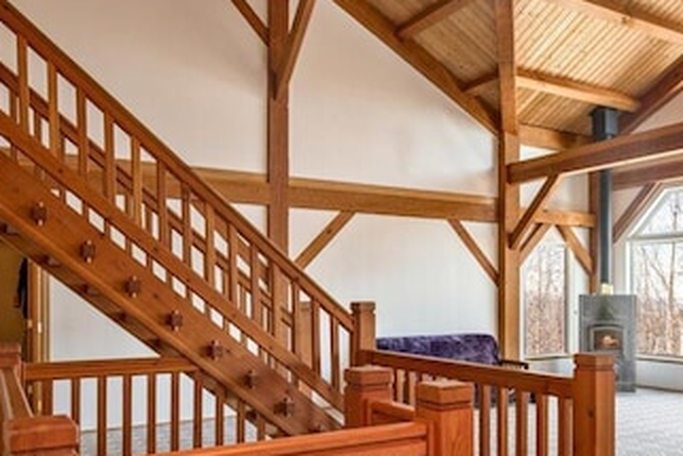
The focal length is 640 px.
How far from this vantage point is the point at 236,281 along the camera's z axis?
4.05m

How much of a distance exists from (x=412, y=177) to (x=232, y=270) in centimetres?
392

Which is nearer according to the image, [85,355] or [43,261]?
[43,261]

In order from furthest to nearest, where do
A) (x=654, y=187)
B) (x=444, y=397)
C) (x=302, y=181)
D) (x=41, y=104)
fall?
(x=654, y=187), (x=302, y=181), (x=41, y=104), (x=444, y=397)

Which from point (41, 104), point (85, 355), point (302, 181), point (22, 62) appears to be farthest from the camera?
point (302, 181)

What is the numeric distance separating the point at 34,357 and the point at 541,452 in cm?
430

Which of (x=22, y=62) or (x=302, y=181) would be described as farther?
(x=302, y=181)

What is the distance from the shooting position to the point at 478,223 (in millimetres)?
7893

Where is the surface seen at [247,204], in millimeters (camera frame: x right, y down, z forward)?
(-919, -212, 6415)

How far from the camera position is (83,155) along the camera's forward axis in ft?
11.9

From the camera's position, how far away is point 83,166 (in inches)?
142

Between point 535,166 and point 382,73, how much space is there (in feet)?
6.85

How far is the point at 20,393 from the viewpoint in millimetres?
1819

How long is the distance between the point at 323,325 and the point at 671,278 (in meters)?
4.63

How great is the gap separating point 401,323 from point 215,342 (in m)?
3.93

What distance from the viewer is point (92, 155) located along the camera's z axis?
4.09 meters

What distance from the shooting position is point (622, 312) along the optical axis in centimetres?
758

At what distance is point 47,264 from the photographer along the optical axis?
3.54 metres

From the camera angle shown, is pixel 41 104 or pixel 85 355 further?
pixel 85 355

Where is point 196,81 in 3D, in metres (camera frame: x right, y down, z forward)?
(-1.38, -1.38, 6.35)

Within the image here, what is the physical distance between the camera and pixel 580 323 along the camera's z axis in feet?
27.0

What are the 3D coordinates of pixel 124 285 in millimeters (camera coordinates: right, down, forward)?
(-1169, 320, 3514)

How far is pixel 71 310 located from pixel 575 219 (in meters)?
6.23
